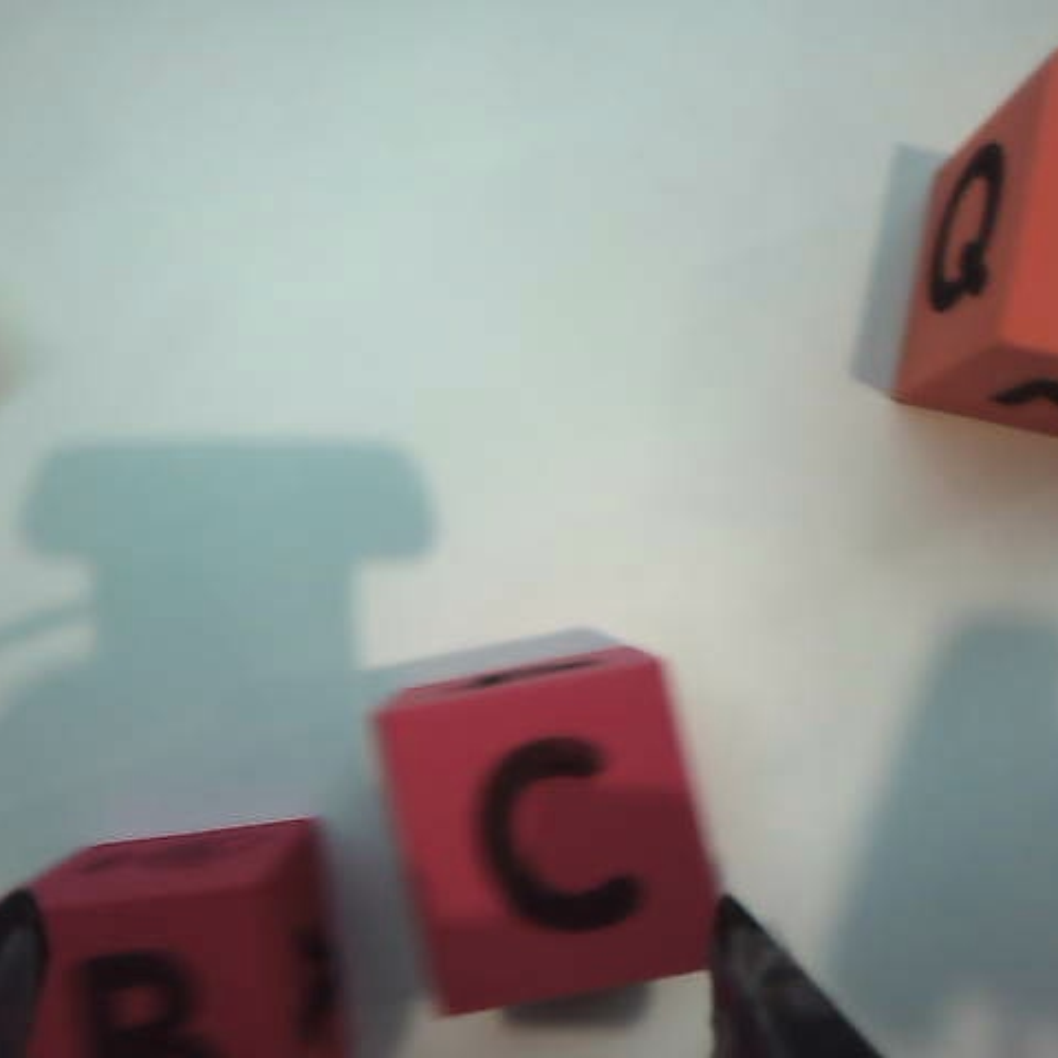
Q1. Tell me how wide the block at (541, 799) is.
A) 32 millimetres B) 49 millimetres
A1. B

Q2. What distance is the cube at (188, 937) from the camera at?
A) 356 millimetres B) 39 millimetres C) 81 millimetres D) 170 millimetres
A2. D

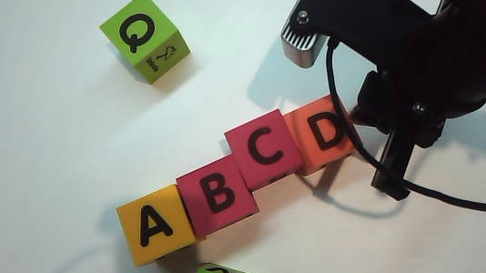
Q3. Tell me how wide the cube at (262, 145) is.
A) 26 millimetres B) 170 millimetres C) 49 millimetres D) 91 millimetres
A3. C

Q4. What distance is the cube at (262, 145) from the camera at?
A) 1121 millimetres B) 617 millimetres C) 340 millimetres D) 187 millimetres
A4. C

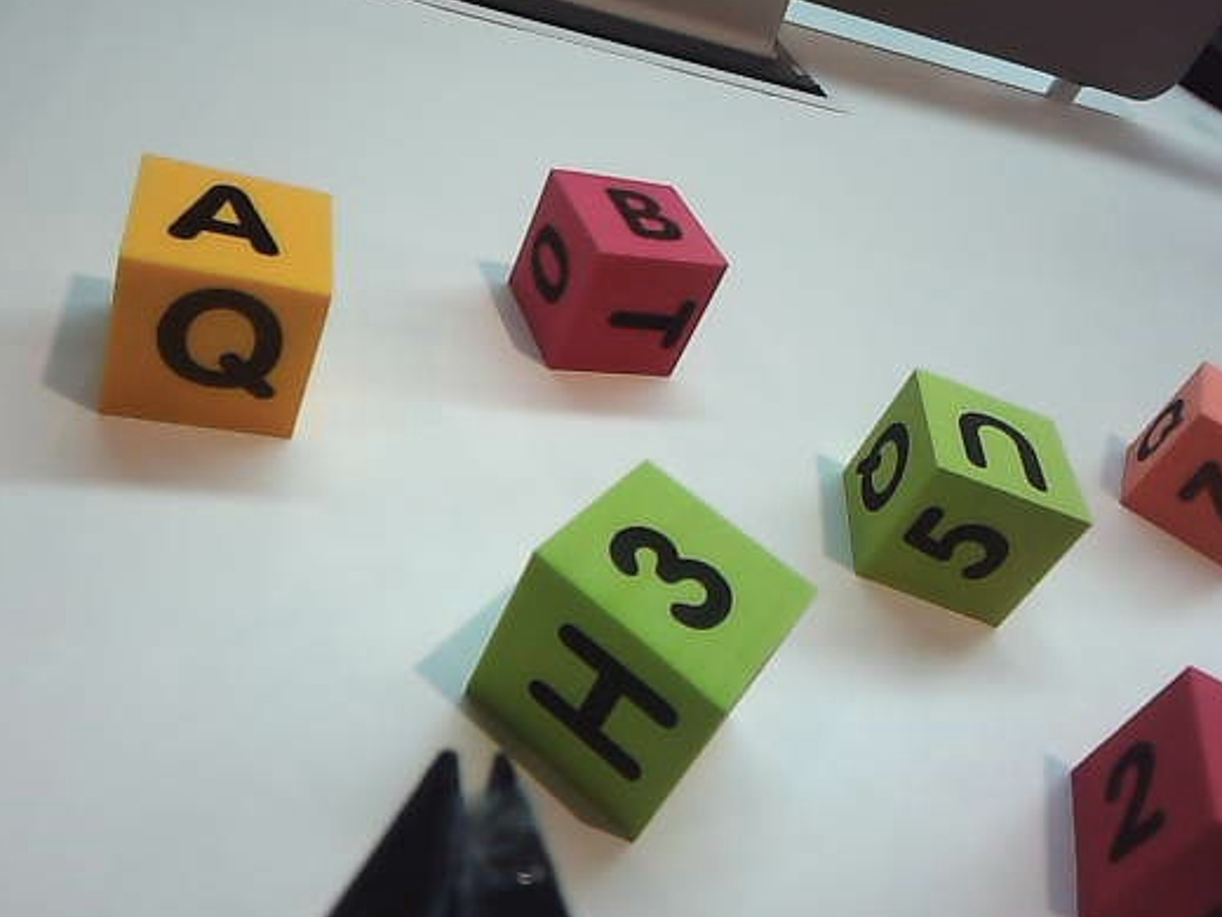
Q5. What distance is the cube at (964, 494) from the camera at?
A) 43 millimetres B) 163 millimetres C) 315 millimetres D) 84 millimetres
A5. C

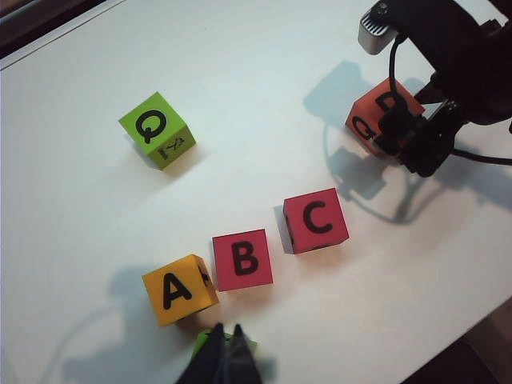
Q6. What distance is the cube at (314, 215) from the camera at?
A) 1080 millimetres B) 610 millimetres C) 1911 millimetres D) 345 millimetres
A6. D

